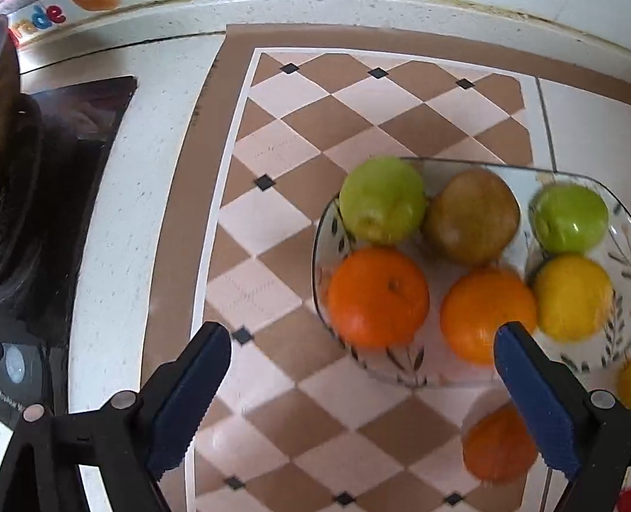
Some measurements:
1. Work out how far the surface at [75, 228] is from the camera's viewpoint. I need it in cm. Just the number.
28.9
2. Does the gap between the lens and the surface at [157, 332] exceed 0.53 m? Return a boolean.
False
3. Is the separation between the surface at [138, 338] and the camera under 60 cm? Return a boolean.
True
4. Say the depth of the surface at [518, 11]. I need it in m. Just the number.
0.252
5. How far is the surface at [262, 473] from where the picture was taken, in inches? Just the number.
9.3
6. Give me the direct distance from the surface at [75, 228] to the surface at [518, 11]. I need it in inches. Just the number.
19.0
